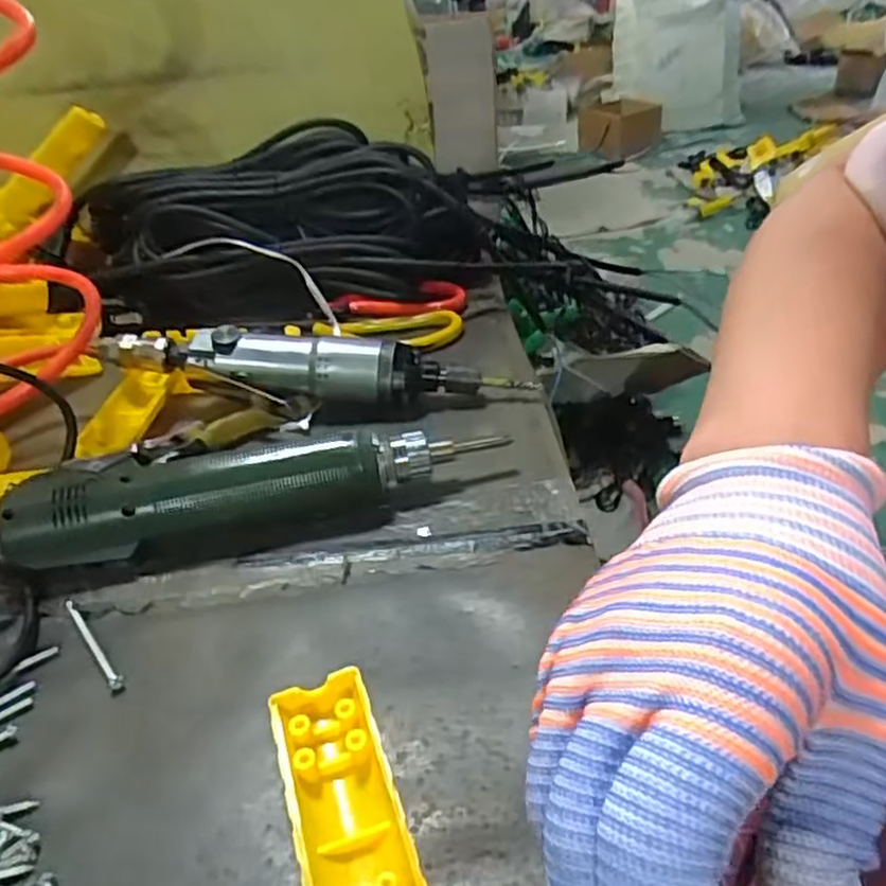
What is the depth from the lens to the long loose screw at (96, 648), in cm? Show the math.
Opposite edges: (70, 599), (121, 692)
Real size across the view ≈ 4.7 cm
Size in pixels = sqrt((121 - 70)^2 + (692 - 599)^2) = 106 px
Focal length ≈ 760 px
Depth = focal length * real size / size in pixels = 760 * 4.7 / 106 = 33.7 cm
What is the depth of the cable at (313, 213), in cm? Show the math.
Opposite edges: (92, 234), (615, 164)
Real size across the view ≈ 41.4 cm
Size in pixels = sqrt((615 - 92)^2 + (234 - 164)^2) = 528 px
Depth = focal length * real size / size in pixels = 760 * 41.4 / 528 = 59.6 cm
